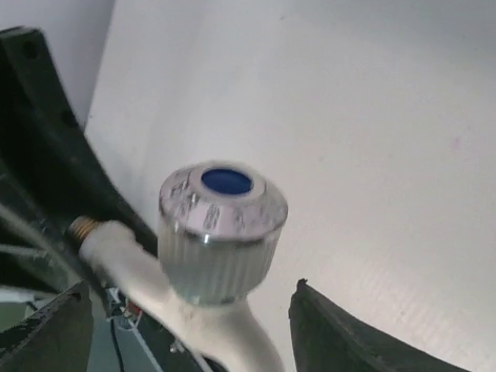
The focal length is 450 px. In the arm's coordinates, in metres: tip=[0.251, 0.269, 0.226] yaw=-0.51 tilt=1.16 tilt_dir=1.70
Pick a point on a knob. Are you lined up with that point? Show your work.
Knob: pixel (222, 205)
Where the gripper would land if lowered straight down: (477, 253)
Gap right in the picture ~ 0.022 m, after correcting for the viewing angle (in raw pixels, the point is left of the landing spot)
Gap up in the picture ~ 0.028 m
Picture right, in the arm's axes = (cos(yaw), sin(yaw)) = (cos(-0.51), sin(-0.51)) = (0.873, -0.488)
Picture up, in the arm's axes = (-sin(yaw), cos(yaw)) = (0.488, 0.873)
Move = gap right * picture right + gap up * picture up = 0.022 * (0.873, -0.488) + 0.028 * (0.488, 0.873) = (0.033, 0.014) m
Goal = tip + move = (0.251, 0.269) + (0.033, 0.014) = (0.284, 0.283) m
Length of the move = sqrt(0.033**2 + 0.014**2) = 0.036 m
Lined up (within 0.02 m)? 0.036 >= 0.02, so no
